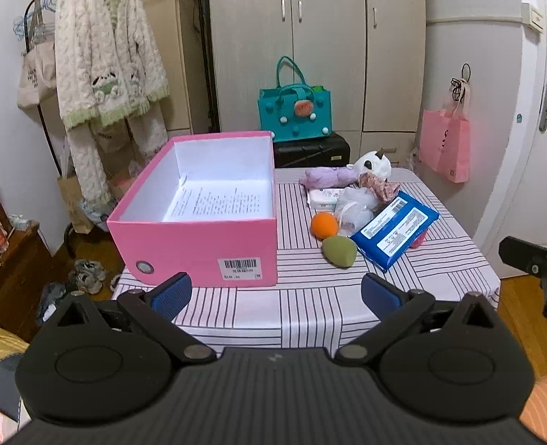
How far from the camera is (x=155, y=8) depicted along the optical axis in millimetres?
841

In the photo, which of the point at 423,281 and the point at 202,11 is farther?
the point at 202,11

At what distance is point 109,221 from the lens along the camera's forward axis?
0.268m

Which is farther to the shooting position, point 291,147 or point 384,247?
point 291,147

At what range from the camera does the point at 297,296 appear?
323 mm

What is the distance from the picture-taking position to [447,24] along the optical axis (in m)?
0.762

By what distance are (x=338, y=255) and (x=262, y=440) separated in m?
0.324

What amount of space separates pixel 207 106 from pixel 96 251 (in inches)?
41.64

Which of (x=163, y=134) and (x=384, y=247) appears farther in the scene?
(x=163, y=134)

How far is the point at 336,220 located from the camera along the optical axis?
1.300 ft

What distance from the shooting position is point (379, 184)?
402mm

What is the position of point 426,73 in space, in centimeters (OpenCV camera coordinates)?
(80.2, -77.0, 105.9)

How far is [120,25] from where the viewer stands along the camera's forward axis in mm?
697

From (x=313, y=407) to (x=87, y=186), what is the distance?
3.471 ft

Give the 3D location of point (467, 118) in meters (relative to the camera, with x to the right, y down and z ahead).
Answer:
(0.795, -0.418, 0.809)

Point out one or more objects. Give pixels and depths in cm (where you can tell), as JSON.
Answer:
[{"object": "white wipes packet", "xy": [322, 198], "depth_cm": 46.3}, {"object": "white mesh puff", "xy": [356, 207]}, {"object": "orange ball", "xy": [324, 225], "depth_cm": 38.6}, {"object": "green sponge", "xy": [339, 252], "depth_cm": 34.6}, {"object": "striped table", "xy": [306, 306], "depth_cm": 30.9}, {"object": "open pink box", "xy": [207, 221]}]

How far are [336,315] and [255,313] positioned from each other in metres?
0.097

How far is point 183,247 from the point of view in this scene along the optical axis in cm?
28.8
